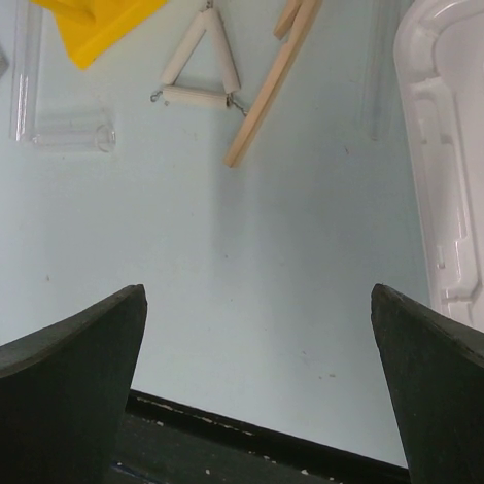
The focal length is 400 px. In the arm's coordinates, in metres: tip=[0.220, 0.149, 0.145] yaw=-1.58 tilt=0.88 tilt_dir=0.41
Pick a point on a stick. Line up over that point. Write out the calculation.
Stick: at (271, 77)
Going straight down, the gripper lands at: (347, 256)
Offset right in the image ≈ -0.046 m
Offset up in the image ≈ 0.116 m
Image right, in the arm's axes = (cos(yaw), sin(yaw)) = (cos(-1.58), sin(-1.58)) = (-0.009, -1.000)
Image up, in the arm's axes = (-sin(yaw), cos(yaw)) = (1.000, -0.009)
Move = offset right · image right + offset up · image up = -0.046 · (-0.009, -1.000) + 0.116 · (1.000, -0.009) = (0.116, 0.045) m
Target = tip + move = (0.220, 0.149) + (0.116, 0.045) = (0.336, 0.194) m
Distance to move = √(0.116² + 0.045²) = 0.124 m
Already lined up (within 0.02 m)? 0.124 ≥ 0.02, so no
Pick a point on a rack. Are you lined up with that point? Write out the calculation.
Rack: at (96, 21)
Going straight down, the gripper lands at: (347, 256)
Offset right in the image ≈ -0.190 m
Offset up in the image ≈ 0.177 m
Image right, in the arm's axes = (cos(yaw), sin(yaw)) = (cos(-1.58), sin(-1.58)) = (-0.009, -1.000)
Image up, in the arm's axes = (-sin(yaw), cos(yaw)) = (1.000, -0.009)
Move = offset right · image right + offset up · image up = -0.190 · (-0.009, -1.000) + 0.177 · (1.000, -0.009) = (0.179, 0.188) m
Target = tip + move = (0.220, 0.149) + (0.179, 0.188) = (0.399, 0.337) m
Distance to move = √(0.179² + 0.188²) = 0.260 m
Lined up (within 0.02 m)? 0.260 ≥ 0.02, so no
